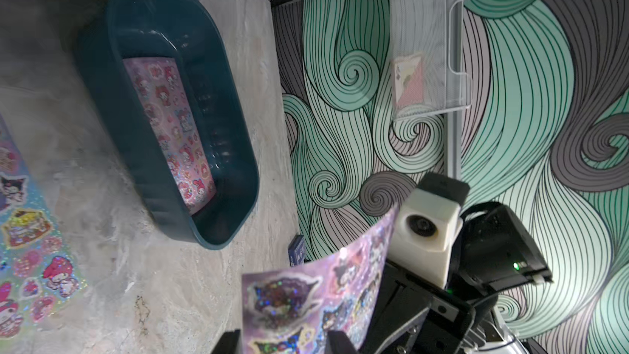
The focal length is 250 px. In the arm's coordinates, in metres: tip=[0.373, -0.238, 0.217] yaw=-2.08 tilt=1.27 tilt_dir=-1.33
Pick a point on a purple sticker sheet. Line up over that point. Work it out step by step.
Purple sticker sheet: at (3, 275)
Spot straight below the gripper: (6, 308)
Error right in the picture ≈ -0.006 m
Error up in the picture ≈ 0.021 m
Picture right, in the arm's axes = (cos(yaw), sin(yaw)) = (cos(-2.08), sin(-2.08)) = (-0.487, -0.873)
Picture up, in the arm's axes = (-sin(yaw), cos(yaw)) = (0.873, -0.487)
Move = error right × picture right + error up × picture up = -0.006 × (-0.487, -0.873) + 0.021 × (0.873, -0.487) = (0.021, -0.005) m
New position = tip + move = (0.373, -0.238) + (0.021, -0.005) = (0.394, -0.243) m
Length of the move = √(0.021² + (-0.005)²) = 0.022 m
Lined up already (within 0.02 m)? 0.022 ≥ 0.02, so no
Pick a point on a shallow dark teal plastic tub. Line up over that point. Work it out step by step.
Shallow dark teal plastic tub: at (154, 21)
Spot straight below the gripper: (6, 308)
Error right in the picture ≈ 0.058 m
Error up in the picture ≈ 0.270 m
Picture right, in the arm's axes = (cos(yaw), sin(yaw)) = (cos(-2.08), sin(-2.08)) = (-0.487, -0.873)
Picture up, in the arm's axes = (-sin(yaw), cos(yaw)) = (0.873, -0.487)
Move = error right × picture right + error up × picture up = 0.058 × (-0.487, -0.873) + 0.270 × (0.873, -0.487) = (0.207, -0.182) m
New position = tip + move = (0.373, -0.238) + (0.207, -0.182) = (0.580, -0.420) m
Length of the move = √(0.207² + (-0.182)²) = 0.276 m
Lined up already (within 0.02 m)? 0.276 ≥ 0.02, so no
